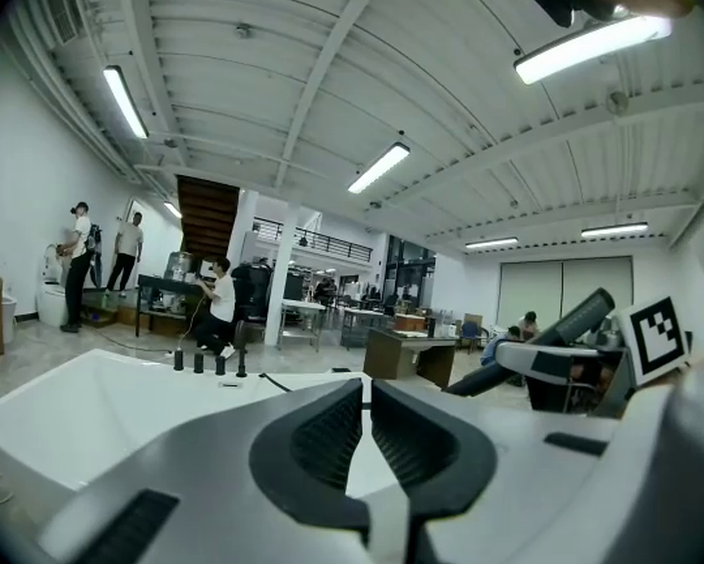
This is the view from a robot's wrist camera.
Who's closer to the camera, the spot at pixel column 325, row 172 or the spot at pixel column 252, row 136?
the spot at pixel column 252, row 136
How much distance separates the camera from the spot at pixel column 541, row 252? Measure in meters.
3.82 m
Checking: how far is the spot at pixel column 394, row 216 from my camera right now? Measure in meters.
4.24 m
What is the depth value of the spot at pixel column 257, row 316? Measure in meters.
3.59 m
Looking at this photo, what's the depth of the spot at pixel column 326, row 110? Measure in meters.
1.73 m
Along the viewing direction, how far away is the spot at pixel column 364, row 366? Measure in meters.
1.88 m
